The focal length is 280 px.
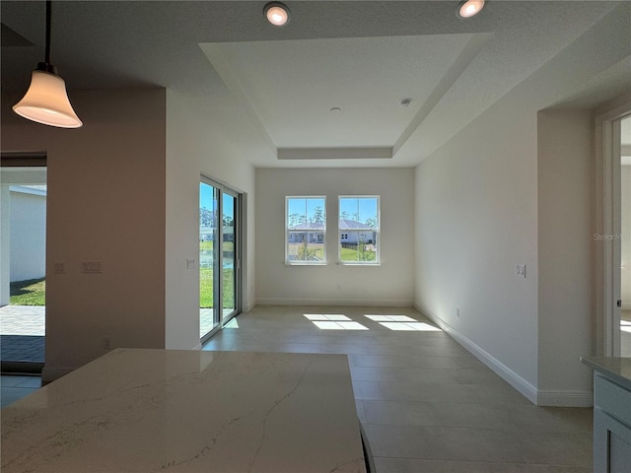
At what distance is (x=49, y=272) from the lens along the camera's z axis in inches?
105

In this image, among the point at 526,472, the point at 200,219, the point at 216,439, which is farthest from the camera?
the point at 200,219

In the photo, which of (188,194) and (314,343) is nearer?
(188,194)

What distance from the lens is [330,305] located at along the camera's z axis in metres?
5.68

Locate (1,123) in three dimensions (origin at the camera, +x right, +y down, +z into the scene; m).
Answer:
(-3.05, -1.10, 2.70)

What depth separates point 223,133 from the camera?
12.4ft

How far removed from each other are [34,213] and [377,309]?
16.8 ft

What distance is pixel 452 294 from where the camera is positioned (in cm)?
394

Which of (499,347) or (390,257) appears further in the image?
(390,257)

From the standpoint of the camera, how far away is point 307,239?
230 inches

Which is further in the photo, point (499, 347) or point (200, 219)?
point (200, 219)

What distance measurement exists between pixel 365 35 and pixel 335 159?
125 inches

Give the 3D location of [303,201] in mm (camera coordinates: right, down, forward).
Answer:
(-259, -736, 5852)

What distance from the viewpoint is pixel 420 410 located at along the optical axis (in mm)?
2275

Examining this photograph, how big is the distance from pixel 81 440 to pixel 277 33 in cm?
223

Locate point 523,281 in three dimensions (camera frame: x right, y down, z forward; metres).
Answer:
(1.89, 0.41, 2.53)

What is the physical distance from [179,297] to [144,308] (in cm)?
33

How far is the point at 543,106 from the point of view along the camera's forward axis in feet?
7.62

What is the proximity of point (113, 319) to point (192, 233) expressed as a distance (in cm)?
110

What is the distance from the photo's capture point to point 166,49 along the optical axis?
204 cm

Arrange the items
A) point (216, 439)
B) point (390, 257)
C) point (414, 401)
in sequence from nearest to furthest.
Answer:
point (216, 439) → point (414, 401) → point (390, 257)

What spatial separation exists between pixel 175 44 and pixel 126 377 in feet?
7.04

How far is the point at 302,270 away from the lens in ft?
19.0
